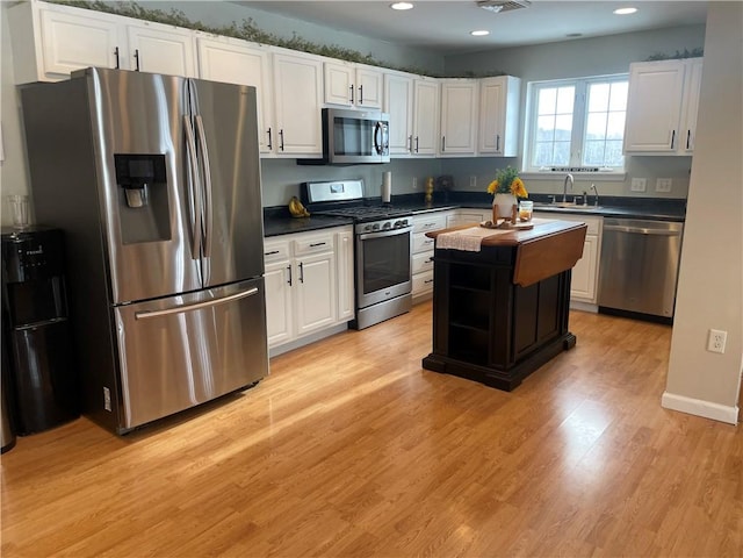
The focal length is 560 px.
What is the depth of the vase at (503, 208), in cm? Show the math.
Opposite edges: (497, 193), (497, 223)
Real span ≈ 20.2 cm
Apparent span = 223 - 193 = 30 px
Distance = focal length * real span / apparent span = 560 * 20.2 / 30 = 377.1 cm
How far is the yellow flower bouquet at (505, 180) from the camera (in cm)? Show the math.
Opposite edges: (486, 191), (527, 191)
Real span ≈ 27.4 cm
Apparent span = 527 - 486 = 41 px
Distance = focal length * real span / apparent span = 560 * 27.4 / 41 = 374.2 cm
